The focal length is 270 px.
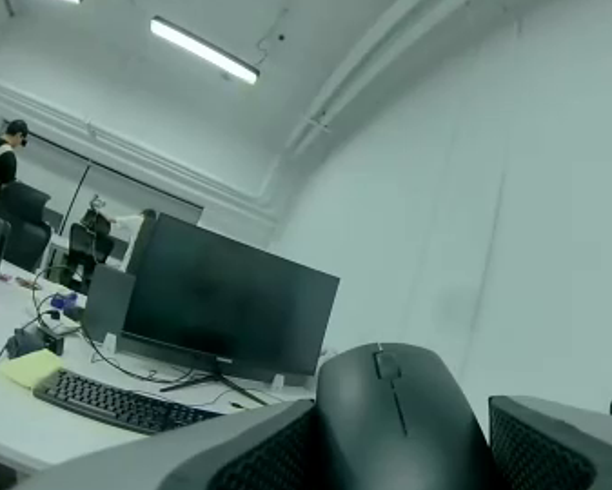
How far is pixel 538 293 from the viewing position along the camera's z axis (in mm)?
500

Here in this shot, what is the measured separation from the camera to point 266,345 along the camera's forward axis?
33.99 inches

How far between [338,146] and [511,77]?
2.277 meters

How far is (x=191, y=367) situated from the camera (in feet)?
2.907

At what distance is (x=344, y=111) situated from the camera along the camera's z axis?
2.875m

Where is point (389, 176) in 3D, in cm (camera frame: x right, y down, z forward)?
(47.4, -41.3, 155.3)

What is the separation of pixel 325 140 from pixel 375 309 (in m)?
2.686

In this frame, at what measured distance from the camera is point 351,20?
207.6 cm

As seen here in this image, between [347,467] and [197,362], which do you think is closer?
[347,467]

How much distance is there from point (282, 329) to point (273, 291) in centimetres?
12.7

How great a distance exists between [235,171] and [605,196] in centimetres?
354.5

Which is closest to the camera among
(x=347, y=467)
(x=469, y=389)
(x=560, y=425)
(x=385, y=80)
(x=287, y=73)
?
(x=560, y=425)

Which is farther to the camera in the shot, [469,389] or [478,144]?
[478,144]

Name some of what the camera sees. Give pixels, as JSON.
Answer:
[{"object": "keyboard", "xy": [115, 401]}]

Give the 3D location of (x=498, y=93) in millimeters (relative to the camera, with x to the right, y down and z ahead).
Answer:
(798, -717, 943)

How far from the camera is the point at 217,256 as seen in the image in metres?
0.842

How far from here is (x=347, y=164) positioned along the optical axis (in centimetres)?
245.0

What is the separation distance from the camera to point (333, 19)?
7.009 ft
